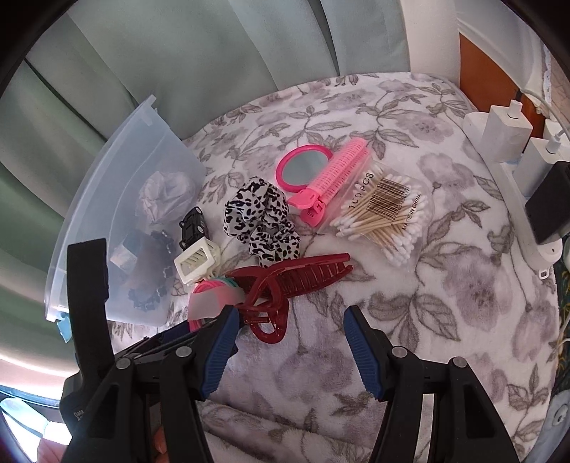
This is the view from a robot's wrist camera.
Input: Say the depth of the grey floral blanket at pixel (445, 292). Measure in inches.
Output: About 5.4 in from the camera.
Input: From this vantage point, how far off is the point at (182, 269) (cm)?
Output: 22.9 cm, roughly.
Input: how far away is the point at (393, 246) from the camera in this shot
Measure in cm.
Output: The depth is 15.3 cm.
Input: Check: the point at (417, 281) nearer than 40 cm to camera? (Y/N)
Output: Y
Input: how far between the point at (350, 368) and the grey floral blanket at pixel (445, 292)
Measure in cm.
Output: Roughly 9.5 cm.
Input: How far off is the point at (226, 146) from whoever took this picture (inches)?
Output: Estimated at 13.2 in.
